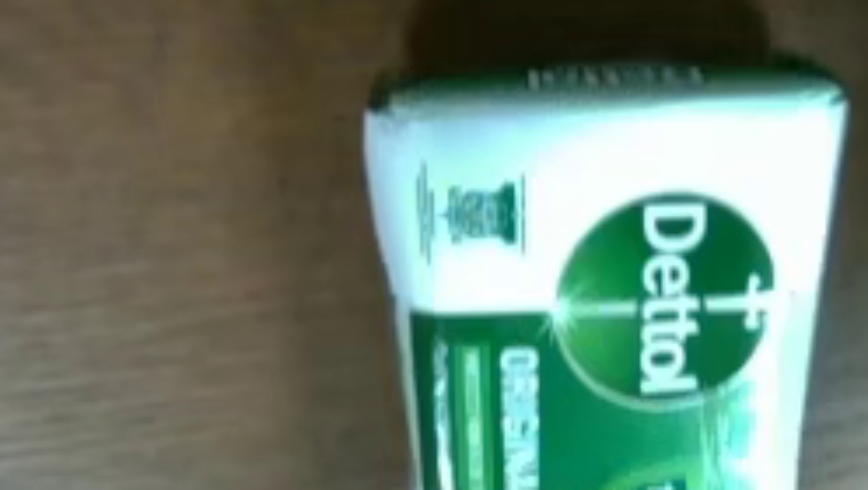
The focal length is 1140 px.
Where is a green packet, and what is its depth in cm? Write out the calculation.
Position in the image: (596, 197)
Edges: (403, 392), (811, 351)
Span in pixels = sqrt((811 - 403)^2 + (392 - 351)^2) = 410 px
Actual span: about 5.2 cm
Distance = focal length * actual span / span in pixels = 1140 * 5.2 / 410 = 14.5 cm
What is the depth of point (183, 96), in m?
0.149
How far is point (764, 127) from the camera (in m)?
0.132
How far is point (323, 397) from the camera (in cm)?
17.1
